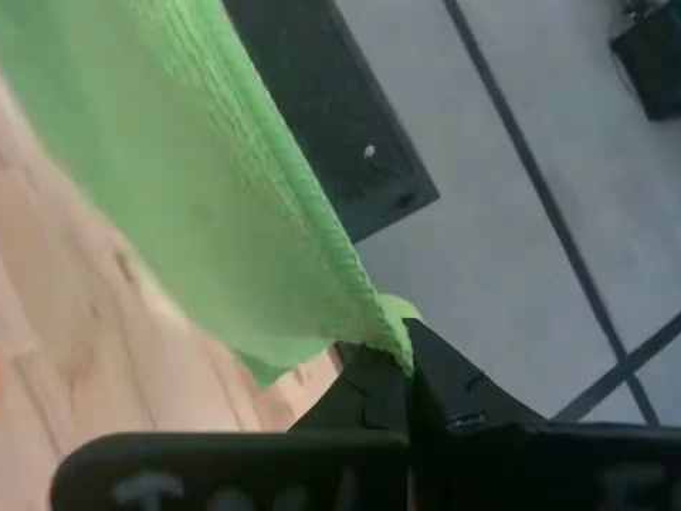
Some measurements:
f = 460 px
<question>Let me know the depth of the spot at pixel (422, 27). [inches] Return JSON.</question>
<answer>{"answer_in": 70.1}</answer>
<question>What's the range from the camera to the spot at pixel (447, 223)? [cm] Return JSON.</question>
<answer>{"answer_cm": 161.2}</answer>
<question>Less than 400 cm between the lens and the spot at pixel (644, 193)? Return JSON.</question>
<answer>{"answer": true}</answer>
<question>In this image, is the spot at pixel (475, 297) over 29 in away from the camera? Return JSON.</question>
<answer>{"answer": true}</answer>
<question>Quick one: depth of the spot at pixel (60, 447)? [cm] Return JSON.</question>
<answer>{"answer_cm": 35.6}</answer>
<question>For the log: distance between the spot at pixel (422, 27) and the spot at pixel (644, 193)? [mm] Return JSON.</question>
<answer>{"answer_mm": 1277}</answer>
